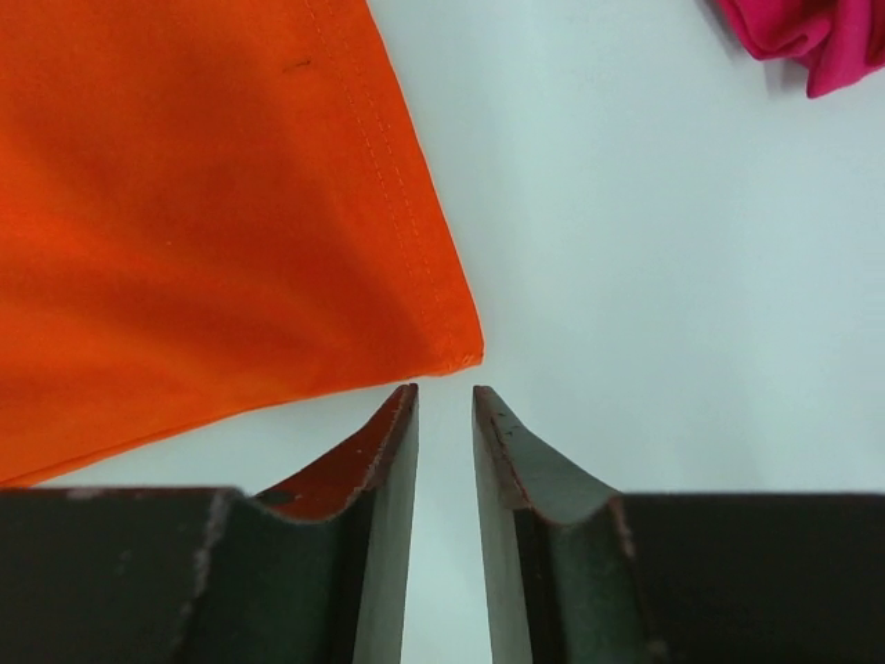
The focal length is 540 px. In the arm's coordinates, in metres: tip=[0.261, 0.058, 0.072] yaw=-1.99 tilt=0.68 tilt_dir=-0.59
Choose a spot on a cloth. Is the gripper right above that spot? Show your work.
Cloth: pixel (226, 242)
Going straight down, the gripper lands at: (427, 350)
Offset right in the picture ≈ -0.067 m
Offset up in the picture ≈ 0.040 m
Picture right, in the arm's axes = (cos(yaw), sin(yaw)) = (cos(-1.99), sin(-1.99)) = (-0.407, -0.913)
Picture up, in the arm's axes = (-sin(yaw), cos(yaw)) = (0.913, -0.407)
Move = offset right * picture right + offset up * picture up = -0.067 * (-0.407, -0.913) + 0.040 * (0.913, -0.407) = (0.064, 0.045) m
New position = tip + move = (0.261, 0.058) + (0.064, 0.045) = (0.325, 0.103) m
Distance to move = sqrt(0.064^2 + 0.045^2) = 0.078 m
Lined up (within 0.02 m)? 0.078 >= 0.02, so no
